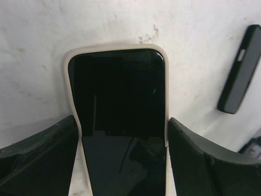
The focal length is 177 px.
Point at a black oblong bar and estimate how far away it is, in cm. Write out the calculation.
Location: (241, 69)
Edge pixels: (226, 112), (260, 26)
Span in the image = √((260 − 226)² + (112 − 26)²) = 92 px
Real span ≈ 15.2 cm
Depth = focal length × real span ÷ span in the image = 177 × 15.2 ÷ 92 = 29.2 cm
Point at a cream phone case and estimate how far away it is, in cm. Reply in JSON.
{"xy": [67, 69], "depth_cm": 12.4}
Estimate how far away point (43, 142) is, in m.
0.09
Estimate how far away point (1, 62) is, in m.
0.11
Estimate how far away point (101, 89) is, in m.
0.13
